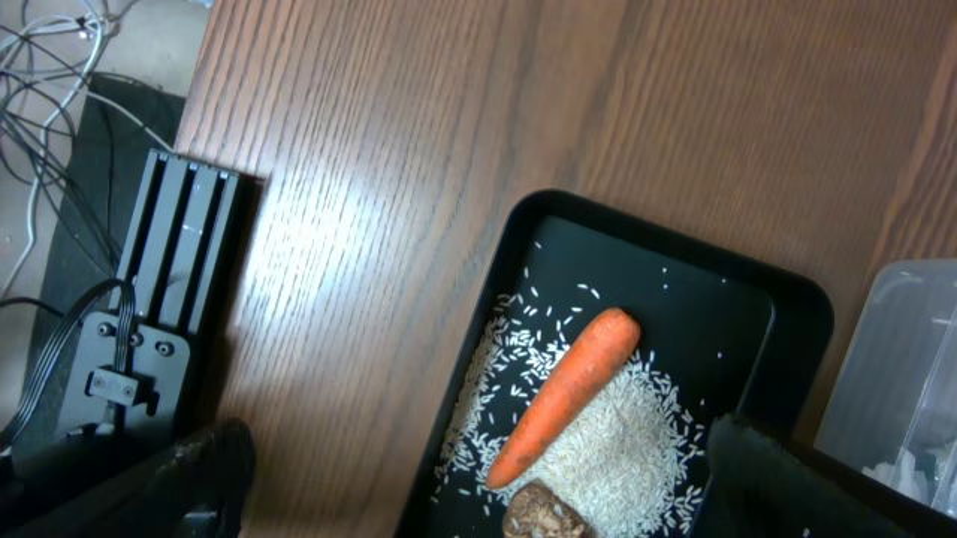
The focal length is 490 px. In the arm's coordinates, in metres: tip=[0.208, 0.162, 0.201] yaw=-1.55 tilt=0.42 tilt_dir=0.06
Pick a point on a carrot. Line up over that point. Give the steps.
Carrot: at (567, 395)
Where the gripper would land: (484, 314)
Error right in the image ≈ 0.049 m
Error up in the image ≈ -0.045 m
Image right, in the arm's axes = (cos(yaw), sin(yaw)) = (cos(-1.55), sin(-1.55)) = (0.021, -1.000)
Image up, in the arm's axes = (-sin(yaw), cos(yaw)) = (1.000, 0.021)
Move = error right · image right + error up · image up = 0.049 · (0.021, -1.000) + (-0.045) · (1.000, 0.021) = (-0.044, -0.050) m
Goal = tip + move = (0.208, 0.162) + (-0.044, -0.050) = (0.164, 0.112) m
Distance to move = √((-0.044)² + (-0.050)²) = 0.067 m
Lined up already (within 0.02 m)? 0.067 ≥ 0.02, so no
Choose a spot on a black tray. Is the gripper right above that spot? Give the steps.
Black tray: at (658, 254)
Where the gripper would land: (484, 314)
Error right in the image ≈ 0.107 m
Error up in the image ≈ 0.038 m
Image right, in the arm's axes = (cos(yaw), sin(yaw)) = (cos(-1.55), sin(-1.55)) = (0.021, -1.000)
Image up, in the arm's axes = (-sin(yaw), cos(yaw)) = (1.000, 0.021)
Move = error right · image right + error up · image up = 0.107 · (0.021, -1.000) + 0.038 · (1.000, 0.021) = (0.040, -0.106) m
Goal = tip + move = (0.208, 0.162) + (0.040, -0.106) = (0.248, 0.056) m
Distance to move = √(0.040² + (-0.106)²) = 0.113 m
Lined up (within 0.02 m)? 0.113 ≥ 0.02, so no
